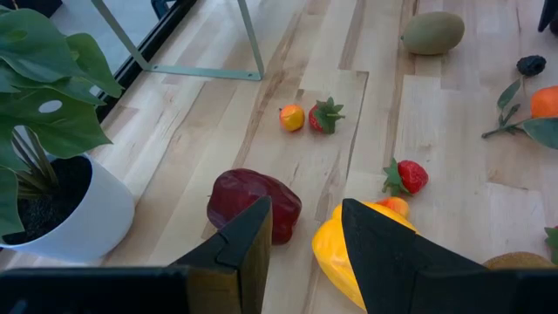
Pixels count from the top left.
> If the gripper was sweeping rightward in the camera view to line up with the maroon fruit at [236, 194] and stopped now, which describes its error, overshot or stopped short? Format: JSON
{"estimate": "overshot"}
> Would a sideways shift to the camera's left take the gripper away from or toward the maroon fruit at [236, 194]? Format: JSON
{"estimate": "toward"}
